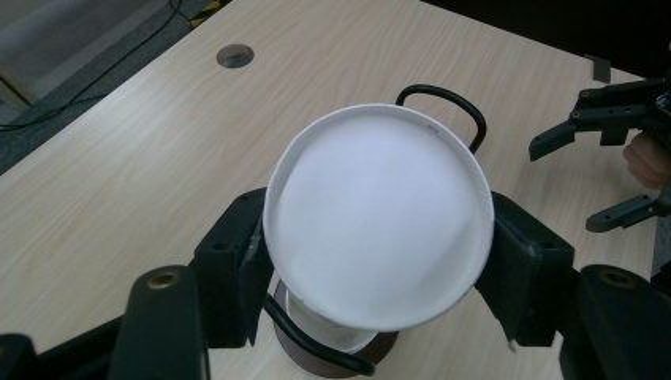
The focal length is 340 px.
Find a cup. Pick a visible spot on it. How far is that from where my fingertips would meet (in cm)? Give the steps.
Where the fingertips would meet: at (365, 213), depth ≈ 11.4 cm
Cup: at (380, 214), depth ≈ 7.9 cm
Ahead = object depth − fingertip depth = 7.9 − 11.4 = -3.5 cm
Right of the fingertips ≈ 0.1 cm
Down from the fingertips ≈ -0.2 cm
Straight-line distance = √(ahead² + right² + down²) = √((-3.5)² + 0.1² + (-0.2)²) = 3.5 cm
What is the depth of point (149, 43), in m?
1.496
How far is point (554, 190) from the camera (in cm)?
35.5
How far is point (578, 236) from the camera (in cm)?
32.9
